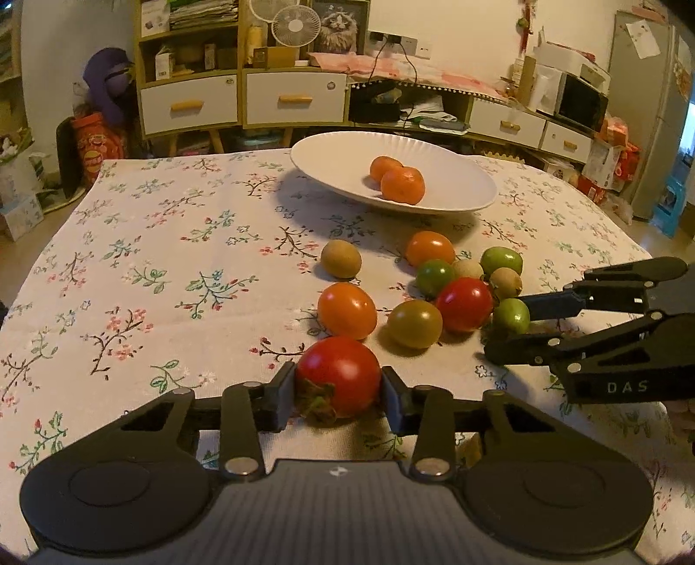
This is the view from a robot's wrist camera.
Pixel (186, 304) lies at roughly twenty centimetres from the camera.
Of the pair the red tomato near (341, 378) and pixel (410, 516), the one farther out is the red tomato near (341, 378).
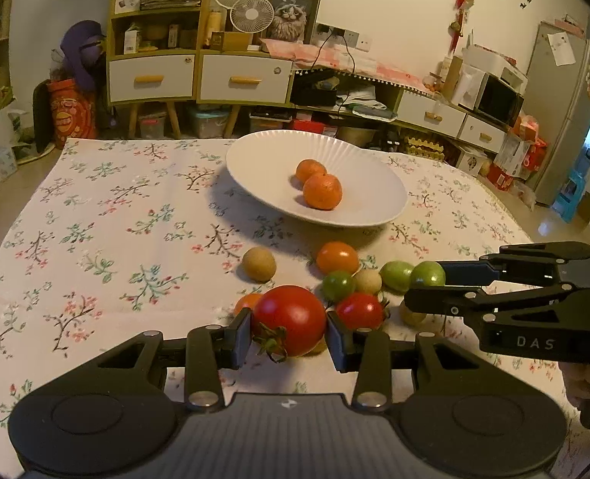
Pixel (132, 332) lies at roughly seventeen centimetres from the camera.
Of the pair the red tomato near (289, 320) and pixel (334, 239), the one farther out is pixel (334, 239).
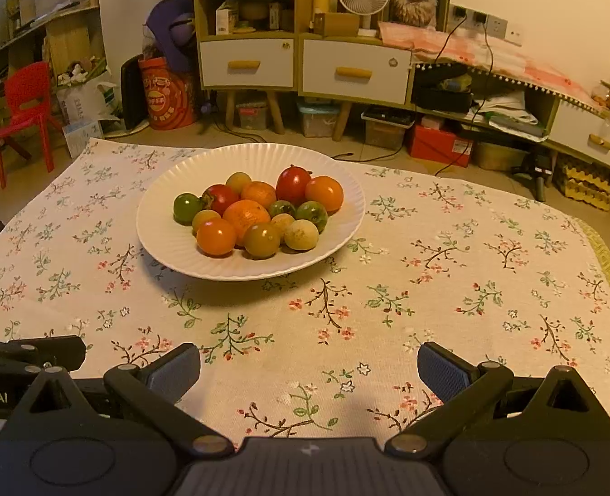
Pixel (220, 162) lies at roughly thirty-six centimetres from the camera.
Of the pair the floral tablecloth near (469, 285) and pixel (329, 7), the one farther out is pixel (329, 7).
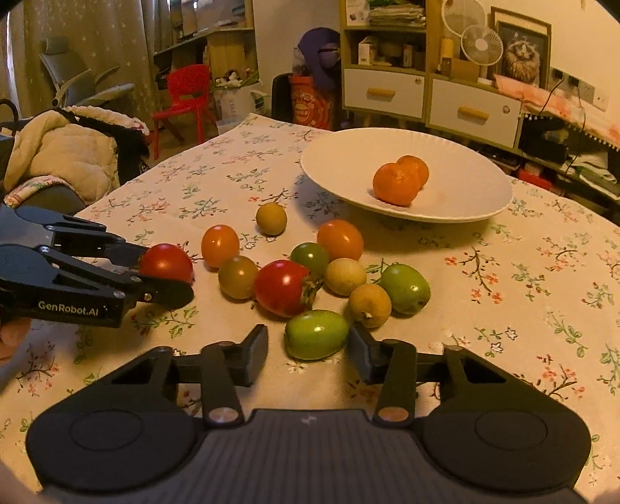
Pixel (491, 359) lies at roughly fourteen centimetres from the camera.
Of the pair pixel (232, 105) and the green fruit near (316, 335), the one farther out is pixel (232, 105).
